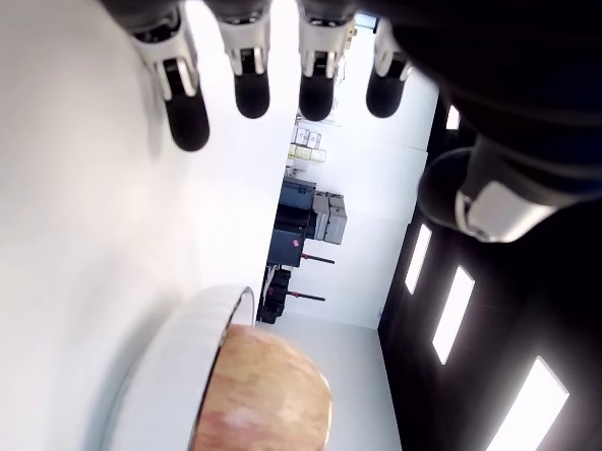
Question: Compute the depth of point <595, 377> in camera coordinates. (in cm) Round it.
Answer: Somewhere near 136 cm.

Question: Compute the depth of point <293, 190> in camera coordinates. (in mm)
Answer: The depth is 3508 mm.

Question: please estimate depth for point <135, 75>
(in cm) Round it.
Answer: Roughly 11 cm.

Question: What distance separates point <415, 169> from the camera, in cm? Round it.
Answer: About 348 cm.

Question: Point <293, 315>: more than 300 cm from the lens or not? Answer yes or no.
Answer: Yes.

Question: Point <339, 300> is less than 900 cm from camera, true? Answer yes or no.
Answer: Yes.

